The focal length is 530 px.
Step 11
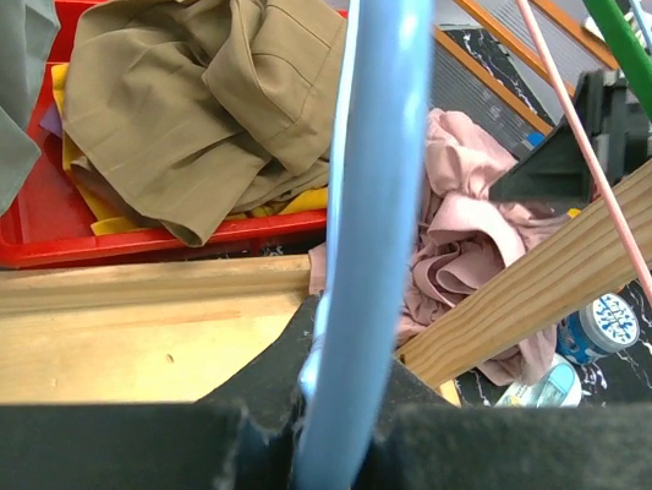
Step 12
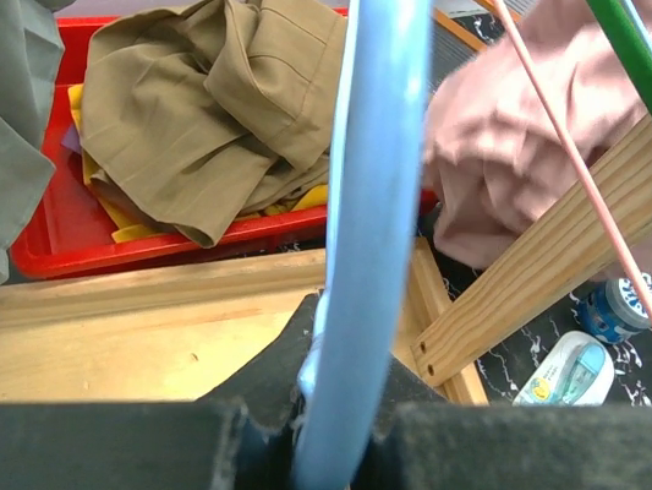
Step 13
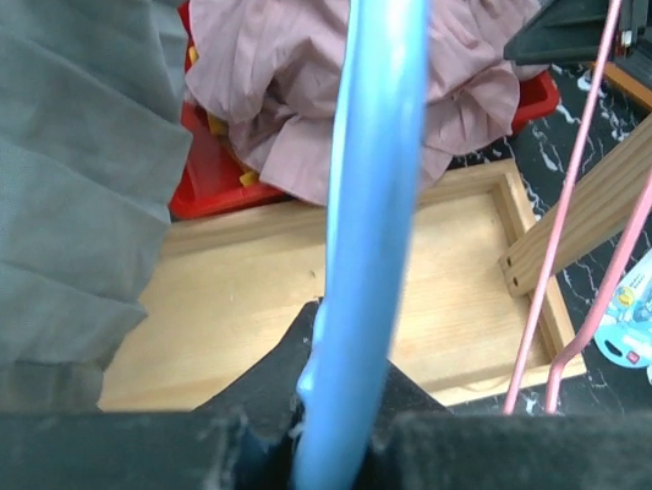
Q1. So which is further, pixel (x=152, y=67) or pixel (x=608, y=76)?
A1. pixel (x=608, y=76)

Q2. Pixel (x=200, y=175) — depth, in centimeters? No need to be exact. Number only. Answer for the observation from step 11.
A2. 43

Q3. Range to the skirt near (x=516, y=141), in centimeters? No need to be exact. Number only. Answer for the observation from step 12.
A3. 38

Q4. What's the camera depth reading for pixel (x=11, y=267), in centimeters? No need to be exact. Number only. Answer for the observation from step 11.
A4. 41

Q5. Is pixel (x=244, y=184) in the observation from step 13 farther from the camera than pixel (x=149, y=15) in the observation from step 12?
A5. Yes

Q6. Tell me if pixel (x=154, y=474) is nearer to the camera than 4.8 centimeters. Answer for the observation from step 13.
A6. Yes

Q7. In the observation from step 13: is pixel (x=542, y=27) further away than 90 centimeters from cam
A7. No

